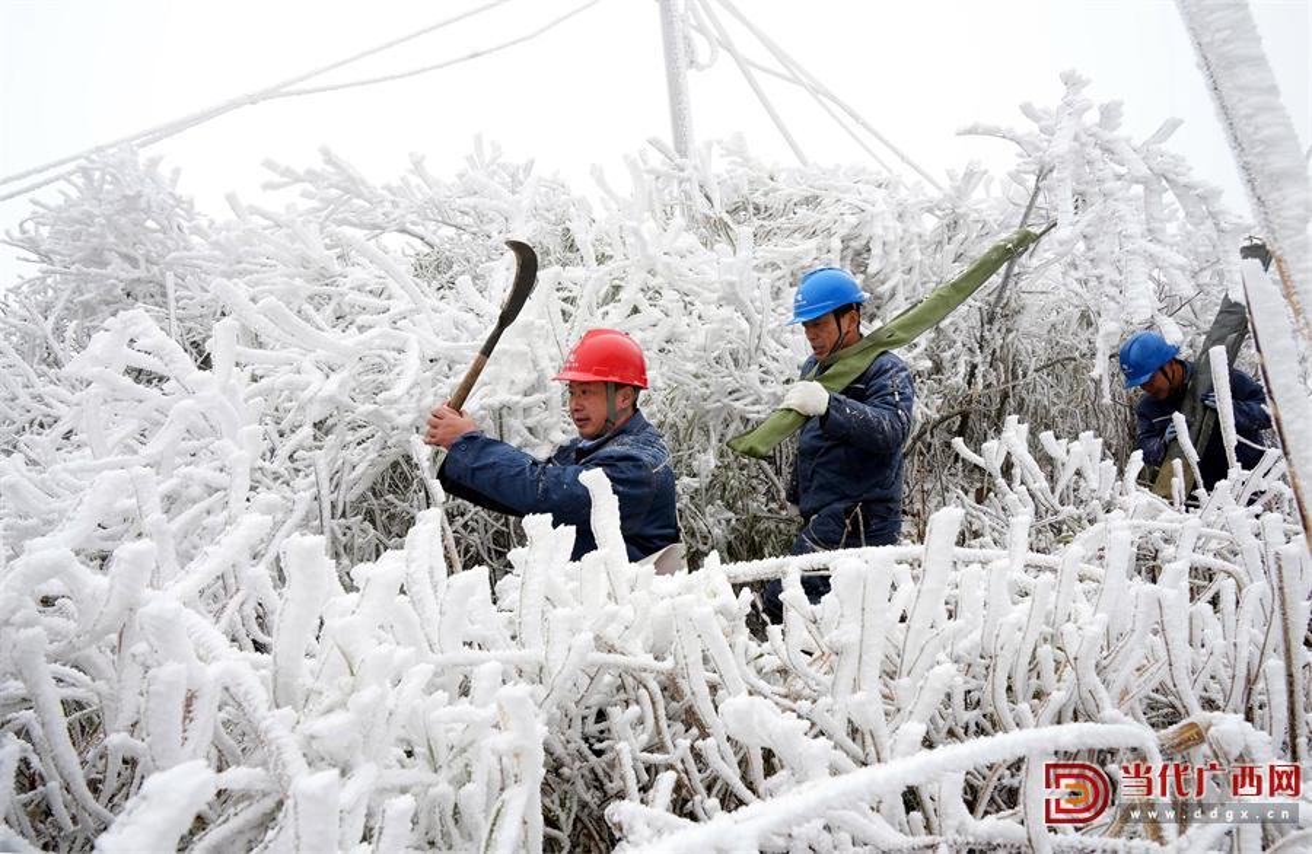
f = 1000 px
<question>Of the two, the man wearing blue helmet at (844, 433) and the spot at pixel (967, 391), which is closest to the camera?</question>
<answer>the man wearing blue helmet at (844, 433)</answer>
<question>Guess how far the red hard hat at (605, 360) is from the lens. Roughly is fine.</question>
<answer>3.1 m</answer>
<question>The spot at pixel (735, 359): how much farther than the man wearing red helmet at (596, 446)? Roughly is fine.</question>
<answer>1.0 m</answer>
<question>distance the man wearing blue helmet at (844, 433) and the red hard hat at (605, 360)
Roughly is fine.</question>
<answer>0.8 m</answer>
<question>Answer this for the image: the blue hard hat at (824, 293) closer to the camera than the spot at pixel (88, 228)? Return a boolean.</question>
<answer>true</answer>
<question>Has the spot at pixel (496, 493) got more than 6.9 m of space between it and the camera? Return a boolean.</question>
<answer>false</answer>
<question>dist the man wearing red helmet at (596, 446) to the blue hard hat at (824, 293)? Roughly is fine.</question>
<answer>1.0 m</answer>
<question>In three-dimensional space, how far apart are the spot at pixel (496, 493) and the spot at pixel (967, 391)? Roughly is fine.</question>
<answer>2.6 m</answer>
